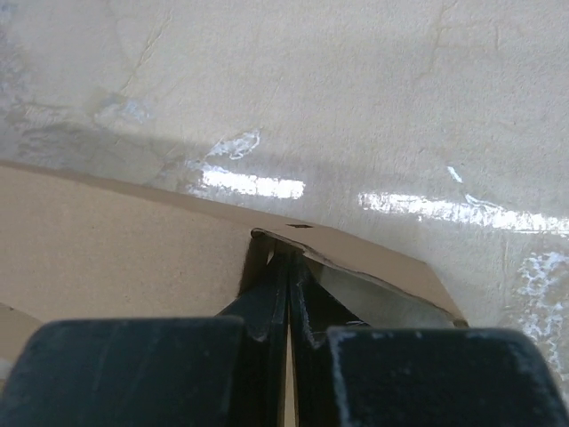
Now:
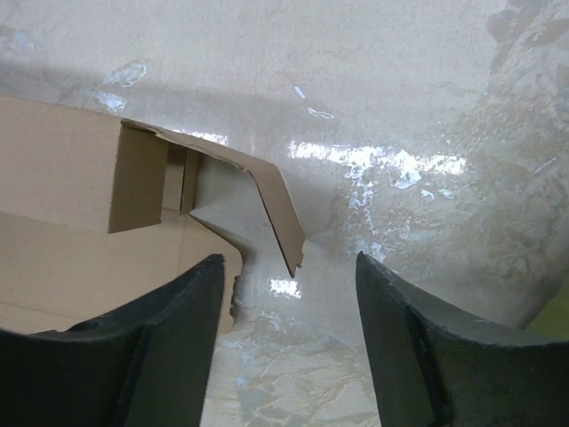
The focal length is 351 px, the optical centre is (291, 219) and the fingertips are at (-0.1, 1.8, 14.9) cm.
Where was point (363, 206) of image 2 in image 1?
[545, 337]
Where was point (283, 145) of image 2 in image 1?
[431, 239]
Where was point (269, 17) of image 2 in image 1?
[417, 80]
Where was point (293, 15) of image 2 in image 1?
[450, 78]
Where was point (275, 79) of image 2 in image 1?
[421, 157]
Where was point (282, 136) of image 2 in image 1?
[429, 228]
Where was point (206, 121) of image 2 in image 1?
[328, 202]
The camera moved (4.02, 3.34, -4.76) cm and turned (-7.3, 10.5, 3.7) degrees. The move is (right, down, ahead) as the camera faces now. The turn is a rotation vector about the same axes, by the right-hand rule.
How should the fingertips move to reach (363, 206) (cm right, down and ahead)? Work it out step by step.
Same point in image 1: (545, 337)
Lens distortion: small
Corrected for the turn = (545, 337) rotated by (7.3, -10.5, -3.7) degrees = (457, 267)
Parallax in x = 457 - 363 = 94 px
Pixels from centre = 457 - 291 = 166 px
Depth = (focal length * move right - pixels from centre * move ahead) / parallax = (351 * 4.02 - 166 * (-4.76)) / 94 = (1411.02 - (-790.16)) / 94 = 2201.18 / 94 = 23.4 cm
Right of the camera = (x - centre x) * depth / focal length = (363 - 291) * 23.4 / 351 = 4.8 cm
Down from the camera = (y - centre y) * depth / focal length = (206 - 219) * 23.4 / 351 = -0.9 cm
From the fingertips = (right, down, depth) - fingertips = (4.8, -0.9, 23.4) - (-0.1, 1.8, 14.9) = (4.9, -2.7, 8.5) cm
Between the fingers? no
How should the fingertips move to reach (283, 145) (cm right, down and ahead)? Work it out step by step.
Same point in image 1: (431, 239)
Lens distortion: small
Corrected for the turn = (431, 239) rotated by (7.3, -10.5, -3.7) degrees = (361, 188)
Parallax in x = 361 - 283 = 78 px
Pixels from centre = 361 - 291 = 70 px
Depth = (focal length * move right - pixels from centre * move ahead) / parallax = (351 * 4.02 - 70 * (-4.76)) / 78 = (1411.02 - (-333.2)) / 78 = 1744.22 / 78 = 22.4 cm
Right of the camera = (x - centre x) * depth / focal length = (283 - 291) * 22.4 / 351 = -0.5 cm
Down from the camera = (y - centre y) * depth / focal length = (145 - 219) * 22.4 / 351 = -4.7 cm
From the fingertips = (right, down, depth) - fingertips = (-0.5, -4.7, 22.4) - (-0.1, 1.8, 14.9) = (-0.4, -6.5, 7.5) cm
Between the fingers? no
